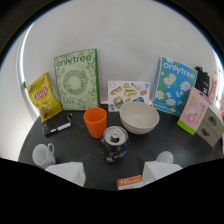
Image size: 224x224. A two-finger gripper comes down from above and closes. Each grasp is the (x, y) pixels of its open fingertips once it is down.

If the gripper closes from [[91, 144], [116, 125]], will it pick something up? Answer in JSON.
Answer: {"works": false, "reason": "slips"}

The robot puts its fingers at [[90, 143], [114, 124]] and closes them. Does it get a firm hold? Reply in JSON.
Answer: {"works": false, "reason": "slips"}

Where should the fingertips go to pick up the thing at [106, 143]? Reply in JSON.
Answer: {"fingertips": [[96, 142], [133, 143]]}

